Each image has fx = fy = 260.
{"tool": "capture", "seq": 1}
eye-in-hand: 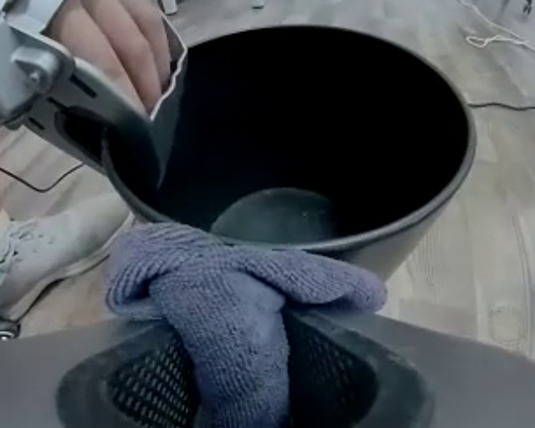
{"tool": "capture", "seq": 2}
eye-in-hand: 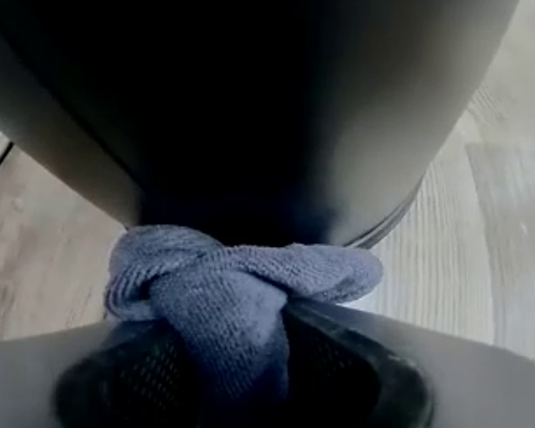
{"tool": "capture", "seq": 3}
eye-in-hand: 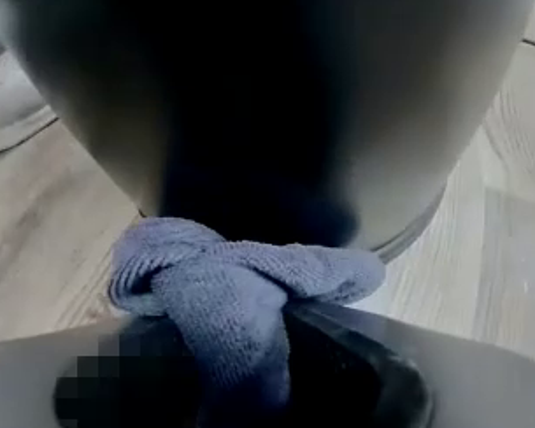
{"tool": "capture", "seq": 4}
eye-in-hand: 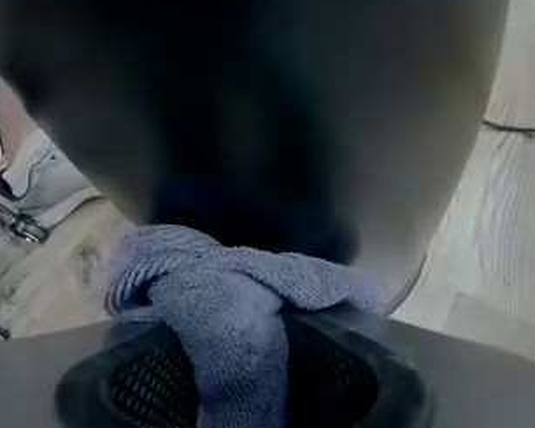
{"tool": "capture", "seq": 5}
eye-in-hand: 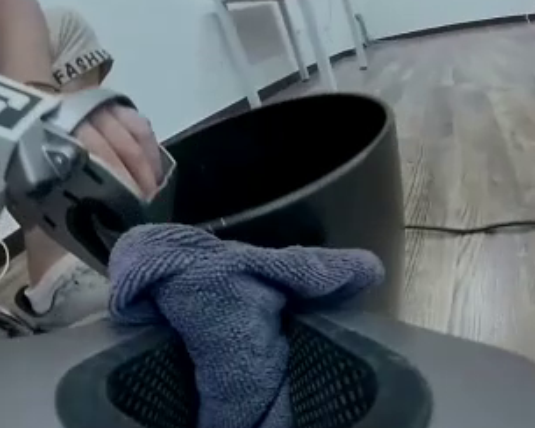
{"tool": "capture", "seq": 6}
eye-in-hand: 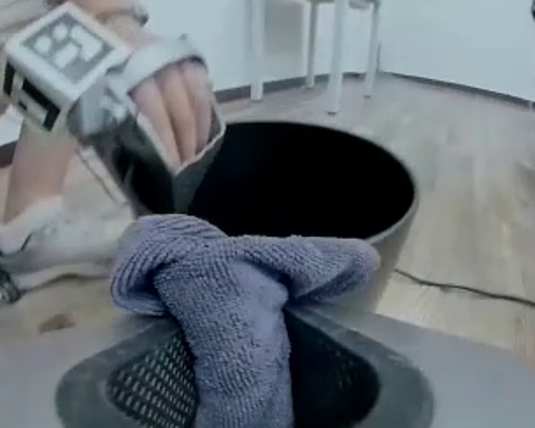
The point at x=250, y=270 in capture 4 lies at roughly 86 millimeters from the camera.
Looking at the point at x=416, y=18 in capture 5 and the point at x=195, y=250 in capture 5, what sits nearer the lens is the point at x=195, y=250 in capture 5.
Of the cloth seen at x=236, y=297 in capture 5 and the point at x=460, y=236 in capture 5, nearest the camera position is the cloth seen at x=236, y=297 in capture 5.
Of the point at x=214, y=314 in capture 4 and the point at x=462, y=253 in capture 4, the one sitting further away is the point at x=462, y=253 in capture 4.
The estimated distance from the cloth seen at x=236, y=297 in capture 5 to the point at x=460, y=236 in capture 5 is 392 millimeters.
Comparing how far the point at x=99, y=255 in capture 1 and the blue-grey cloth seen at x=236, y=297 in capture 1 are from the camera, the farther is the point at x=99, y=255 in capture 1.
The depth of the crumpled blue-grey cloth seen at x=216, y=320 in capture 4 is 80 millimeters.
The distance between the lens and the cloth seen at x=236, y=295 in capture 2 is 78 millimeters.
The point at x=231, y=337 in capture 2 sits 77 millimeters from the camera.
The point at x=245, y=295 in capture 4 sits 84 millimeters from the camera.
